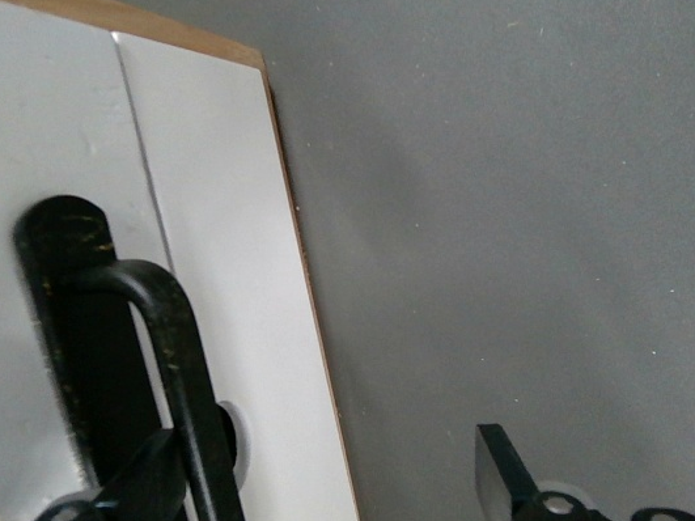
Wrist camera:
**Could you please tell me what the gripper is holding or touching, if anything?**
Unclear; one finger overlaps a black handle

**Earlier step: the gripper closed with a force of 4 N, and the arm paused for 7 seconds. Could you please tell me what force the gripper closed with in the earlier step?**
The gripper closed with a force of 4 N.

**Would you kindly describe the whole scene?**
On the left is a white panelled piece with brown edging, a dark seam and a worn black handle. The rest of the view is mostly a grey surface dotted with small pale specks. Black gripper parts reach in along the bottom on both sides.

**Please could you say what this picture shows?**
It shows a close view of white panels with a black handle, next to a plain grey surface, with parts of a black gripper at the bottom edge.

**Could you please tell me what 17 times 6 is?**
102

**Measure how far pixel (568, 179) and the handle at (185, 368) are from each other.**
196 millimeters

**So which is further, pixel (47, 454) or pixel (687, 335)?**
Pixel (687, 335)

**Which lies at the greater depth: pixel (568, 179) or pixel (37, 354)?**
Pixel (568, 179)

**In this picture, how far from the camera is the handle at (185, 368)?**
133 millimeters

